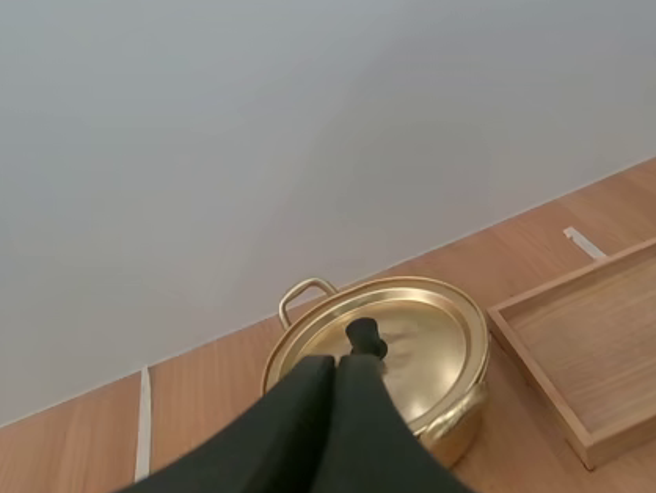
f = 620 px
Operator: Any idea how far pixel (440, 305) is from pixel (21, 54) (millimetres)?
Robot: Best guess: 375 millimetres.
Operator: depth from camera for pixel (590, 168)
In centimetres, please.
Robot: Roughly 64.9 centimetres.
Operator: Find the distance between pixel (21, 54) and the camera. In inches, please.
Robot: I'd say 19.3 inches.
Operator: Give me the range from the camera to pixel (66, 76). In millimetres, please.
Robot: Roughly 505 millimetres.
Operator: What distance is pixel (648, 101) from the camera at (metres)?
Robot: Approximately 0.623 metres.
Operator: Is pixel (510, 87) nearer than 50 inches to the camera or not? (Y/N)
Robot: Y
